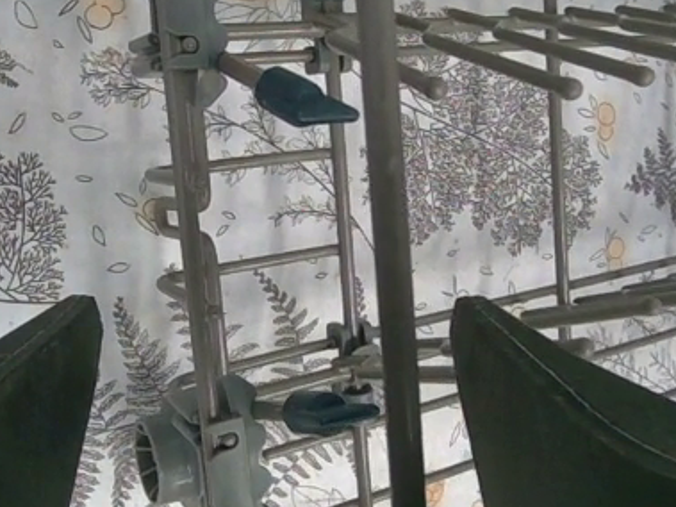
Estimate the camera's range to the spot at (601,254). Approximately 0.347 m
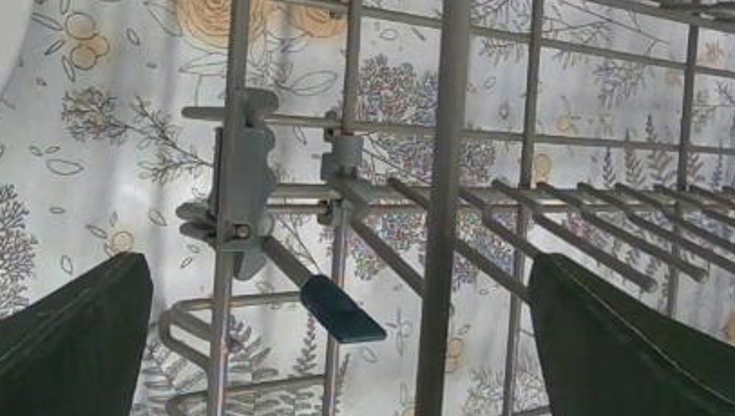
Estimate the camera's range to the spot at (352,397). Approximately 0.327 m
